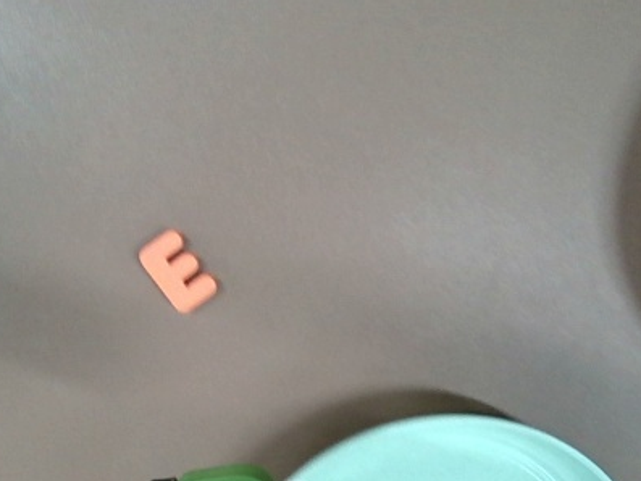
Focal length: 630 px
Range to the spot at (128, 197)?
The depth is 10.2 in.
Using depth, how far is the spot at (422, 476) from the spot at (415, 434)?
About 1.1 in.
So how far away from us is the spot at (575, 54) in this picture?
Looks like 11.0 in.
From the camera, how far is the spot at (415, 434)?
Roughly 10.5 in.
What's the depth to the spot at (422, 476)?
Depth: 11.0 in.
How far is the spot at (15, 417) from the spot at (139, 10)?
Somewhere around 7.1 in.
How far does the camera sit from the spot at (431, 410)?
That's 11.2 in.
